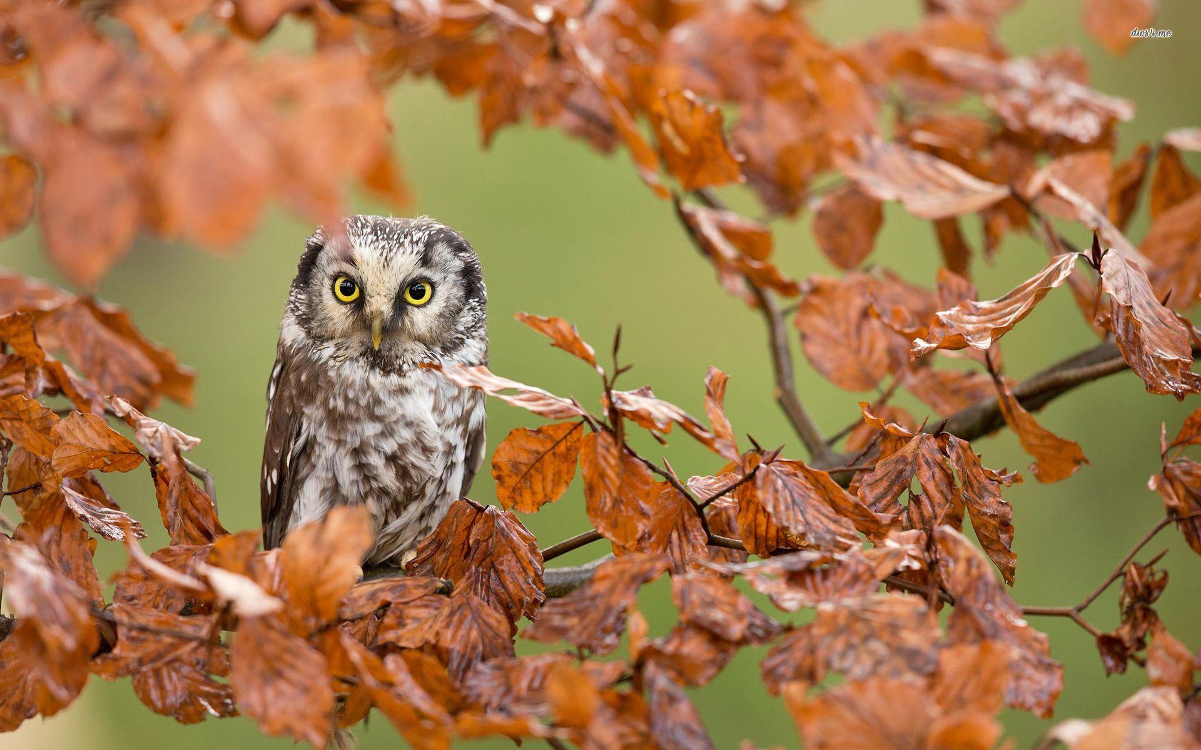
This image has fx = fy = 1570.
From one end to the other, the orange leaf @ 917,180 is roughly 9 centimetres.
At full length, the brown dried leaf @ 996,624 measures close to 9 centimetres.
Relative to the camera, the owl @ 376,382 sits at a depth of 101 centimetres.
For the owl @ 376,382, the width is 14 centimetres.
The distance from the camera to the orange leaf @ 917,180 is 87 centimetres.
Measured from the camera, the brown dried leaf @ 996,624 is 66 centimetres away.
